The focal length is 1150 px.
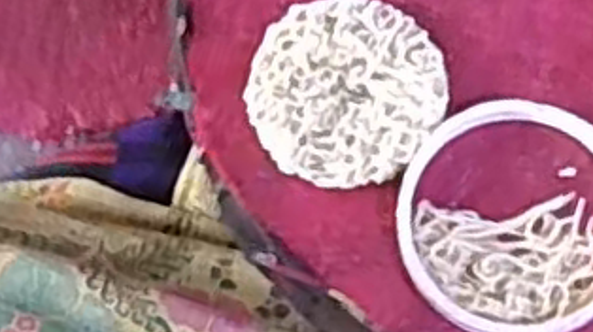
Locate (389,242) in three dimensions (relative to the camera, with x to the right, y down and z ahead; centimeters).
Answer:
(3.4, 2.8, 41.6)

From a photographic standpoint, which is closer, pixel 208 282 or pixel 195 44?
pixel 195 44

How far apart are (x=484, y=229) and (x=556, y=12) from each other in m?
0.093

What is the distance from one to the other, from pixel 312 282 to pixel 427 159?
6.1cm

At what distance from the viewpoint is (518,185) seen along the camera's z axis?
0.422m

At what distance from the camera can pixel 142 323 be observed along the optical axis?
18.89 inches

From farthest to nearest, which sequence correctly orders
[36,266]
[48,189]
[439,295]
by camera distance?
[48,189]
[36,266]
[439,295]

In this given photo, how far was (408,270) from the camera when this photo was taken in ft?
1.343

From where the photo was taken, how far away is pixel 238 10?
0.445m

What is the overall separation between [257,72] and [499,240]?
0.110 m

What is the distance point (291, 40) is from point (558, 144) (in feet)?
0.354

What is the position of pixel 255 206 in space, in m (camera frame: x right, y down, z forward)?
(-0.015, 0.015, 0.422)

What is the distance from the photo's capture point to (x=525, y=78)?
0.433 metres

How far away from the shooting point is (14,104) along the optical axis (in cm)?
66.8

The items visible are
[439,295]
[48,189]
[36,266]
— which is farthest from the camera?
[48,189]

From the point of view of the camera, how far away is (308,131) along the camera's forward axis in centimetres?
42.2

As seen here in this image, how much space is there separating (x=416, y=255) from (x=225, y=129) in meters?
0.085

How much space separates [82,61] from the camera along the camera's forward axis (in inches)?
26.37

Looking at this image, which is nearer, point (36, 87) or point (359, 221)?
point (359, 221)

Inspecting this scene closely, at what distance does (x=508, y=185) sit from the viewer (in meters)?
0.421

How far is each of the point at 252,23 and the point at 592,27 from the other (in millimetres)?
132

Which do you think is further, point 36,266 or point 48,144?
point 48,144

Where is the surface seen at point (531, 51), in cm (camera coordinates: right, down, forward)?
(9.0, -4.4, 43.6)
